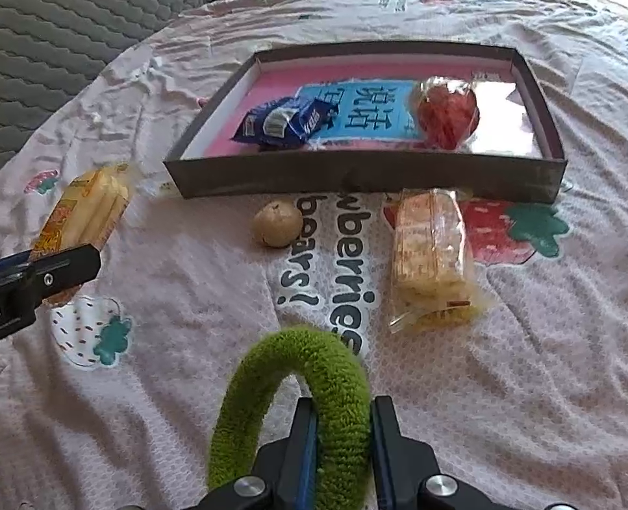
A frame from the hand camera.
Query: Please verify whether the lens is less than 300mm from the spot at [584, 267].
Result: yes
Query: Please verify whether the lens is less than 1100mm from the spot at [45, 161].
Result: yes
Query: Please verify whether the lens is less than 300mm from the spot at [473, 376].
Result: yes
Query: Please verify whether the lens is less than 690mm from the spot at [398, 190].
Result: yes
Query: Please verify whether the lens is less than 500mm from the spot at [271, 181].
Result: yes
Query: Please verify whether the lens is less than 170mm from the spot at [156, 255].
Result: no
